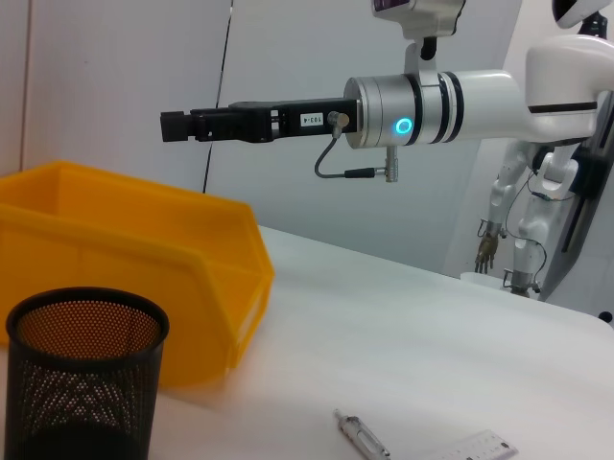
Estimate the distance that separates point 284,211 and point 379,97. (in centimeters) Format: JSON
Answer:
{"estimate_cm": 48.9}
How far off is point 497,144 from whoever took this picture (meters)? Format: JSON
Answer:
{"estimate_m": 2.520}
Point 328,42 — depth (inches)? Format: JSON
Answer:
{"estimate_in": 33.3}
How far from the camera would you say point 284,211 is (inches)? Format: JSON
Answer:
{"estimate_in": 36.2}
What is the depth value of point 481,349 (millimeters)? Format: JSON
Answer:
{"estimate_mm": 621}
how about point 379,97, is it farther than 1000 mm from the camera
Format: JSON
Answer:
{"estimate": false}
